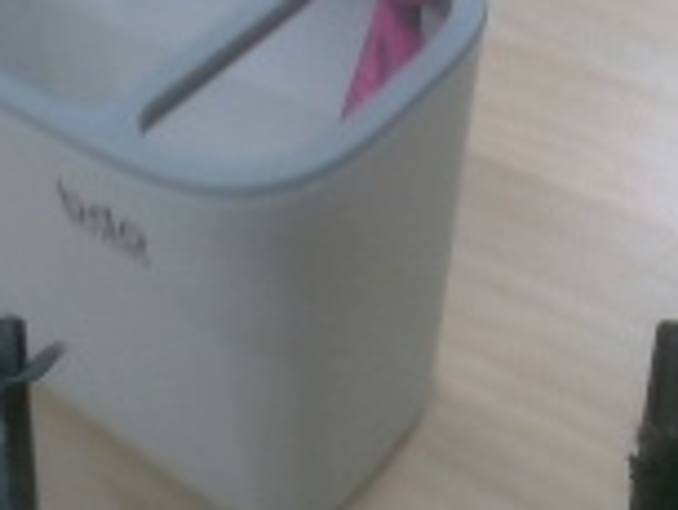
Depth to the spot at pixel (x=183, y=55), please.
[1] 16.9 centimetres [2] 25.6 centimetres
[1]
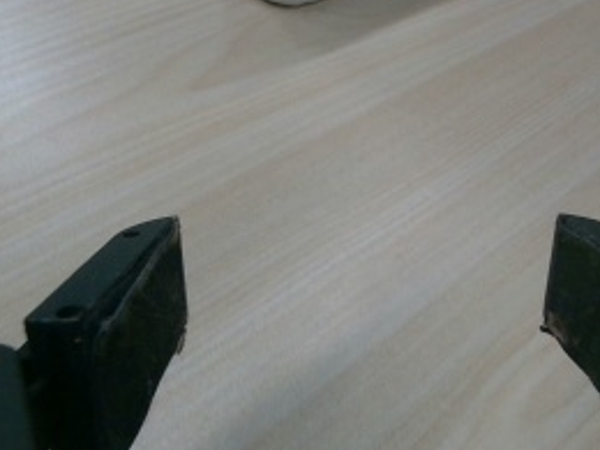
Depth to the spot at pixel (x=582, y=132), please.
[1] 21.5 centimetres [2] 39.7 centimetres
[1]
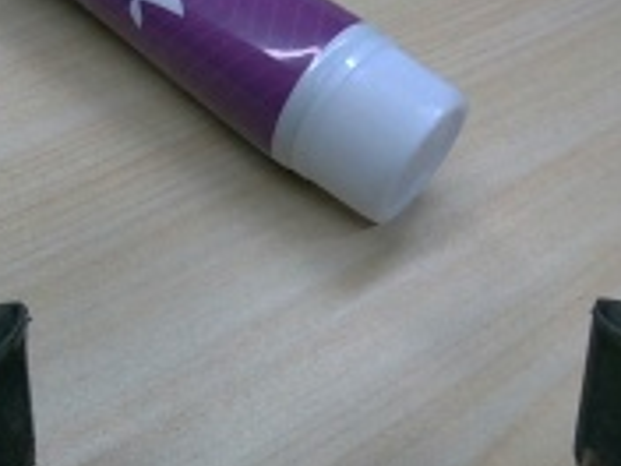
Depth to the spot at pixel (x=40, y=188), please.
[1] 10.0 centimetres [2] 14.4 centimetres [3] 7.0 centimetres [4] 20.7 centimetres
[2]
